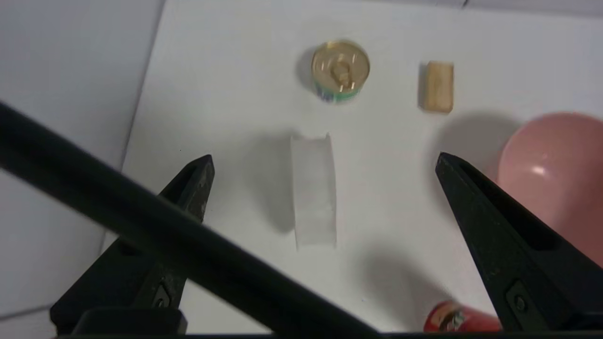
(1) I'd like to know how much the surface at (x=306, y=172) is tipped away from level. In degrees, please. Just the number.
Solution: 8
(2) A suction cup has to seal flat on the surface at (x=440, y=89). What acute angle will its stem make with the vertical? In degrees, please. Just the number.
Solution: 1
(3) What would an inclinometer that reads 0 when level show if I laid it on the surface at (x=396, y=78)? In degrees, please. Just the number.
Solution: 0
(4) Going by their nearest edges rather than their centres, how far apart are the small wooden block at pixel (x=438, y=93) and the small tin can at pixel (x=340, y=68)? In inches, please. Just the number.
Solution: 2.8
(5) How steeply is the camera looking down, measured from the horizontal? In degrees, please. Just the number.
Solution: 74
